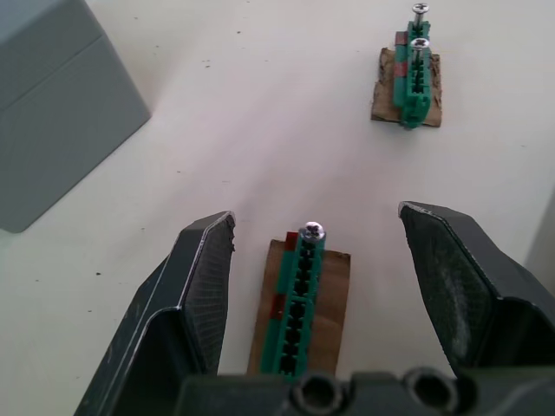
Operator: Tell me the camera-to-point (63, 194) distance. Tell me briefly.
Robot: 13.4 cm.
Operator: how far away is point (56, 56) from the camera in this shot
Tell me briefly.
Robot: The camera is 10.3 cm from point (56, 56).
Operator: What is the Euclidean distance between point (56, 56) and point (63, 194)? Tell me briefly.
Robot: I'd say 5.5 cm.
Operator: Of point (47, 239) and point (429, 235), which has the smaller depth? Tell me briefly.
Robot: Should be point (429, 235).
